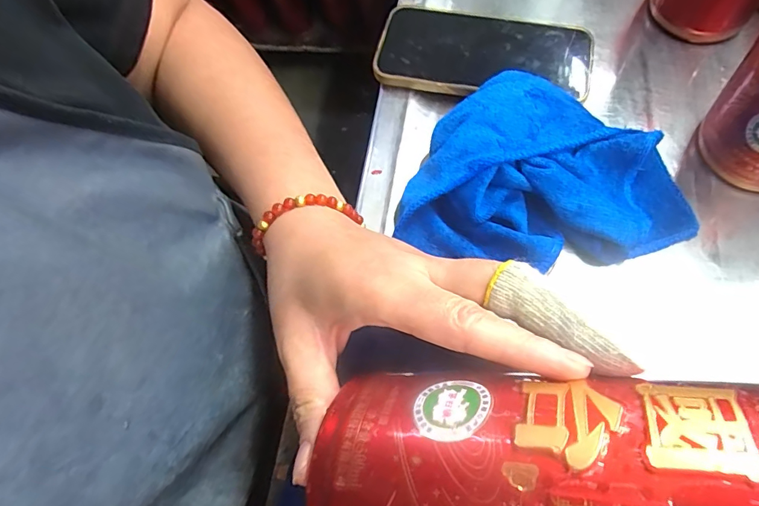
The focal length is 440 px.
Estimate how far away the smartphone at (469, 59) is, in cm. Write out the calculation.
Edge pixels: (378, 44), (591, 72)
Physical size parallel to the image plane ≈ 16.4 cm
Apparent size = √((591 − 378)² + (72 − 44)²) = 215 px
Distance from the camera = focal length × physical size ÷ apparent size = 440 × 16.4 ÷ 215 = 33.6 cm
